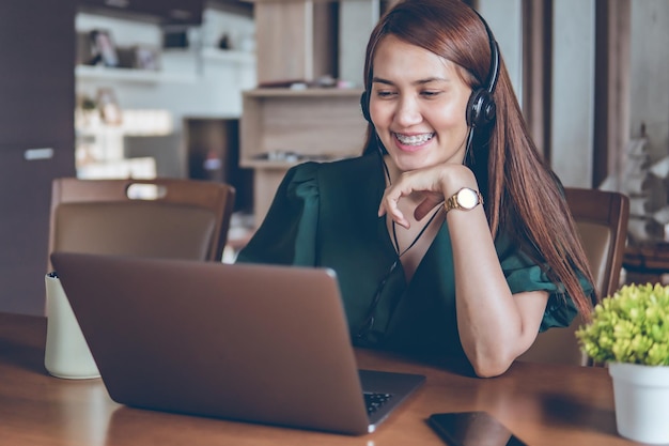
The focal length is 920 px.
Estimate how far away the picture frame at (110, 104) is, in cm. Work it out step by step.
Endpoints: (103, 87), (114, 125)
Real span ≈ 30.8 cm
Span in pixels = sqrt((114 - 103)^2 + (125 - 87)^2) = 40 px
Depth = focal length * real span / span in pixels = 920 * 30.8 / 40 = 708.4 cm
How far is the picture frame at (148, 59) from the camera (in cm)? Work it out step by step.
Endpoints: (135, 57), (159, 57)
Real span ≈ 20.2 cm
Span in pixels = 159 - 135 = 24 px
Depth = focal length * real span / span in pixels = 920 * 20.2 / 24 = 774.3 cm
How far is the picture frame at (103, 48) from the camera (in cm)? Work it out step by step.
Endpoints: (103, 30), (103, 65)
Real span ≈ 26.9 cm
Span in pixels = 65 - 30 = 35 px
Depth = focal length * real span / span in pixels = 920 * 26.9 / 35 = 707.1 cm
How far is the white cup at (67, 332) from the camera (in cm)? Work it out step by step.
Endpoints: (48, 273), (93, 378)
Real span ≈ 14.7 cm
Span in pixels = sqrt((93 - 48)^2 + (378 - 273)^2) = 114 px
Depth = focal length * real span / span in pixels = 920 * 14.7 / 114 = 118.6 cm
